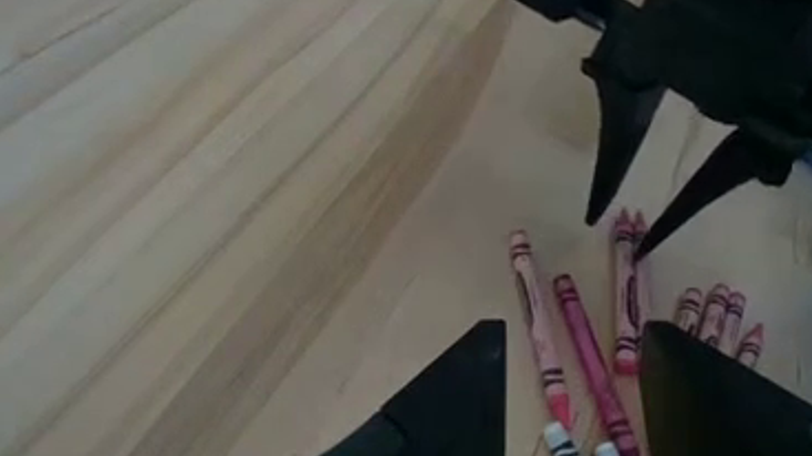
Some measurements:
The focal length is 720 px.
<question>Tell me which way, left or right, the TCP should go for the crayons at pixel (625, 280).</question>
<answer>right</answer>
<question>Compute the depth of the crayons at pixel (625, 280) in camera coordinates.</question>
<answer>331 millimetres</answer>
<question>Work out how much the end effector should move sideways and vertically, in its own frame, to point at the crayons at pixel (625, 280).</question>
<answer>right by 40 millimetres and down by 78 millimetres</answer>
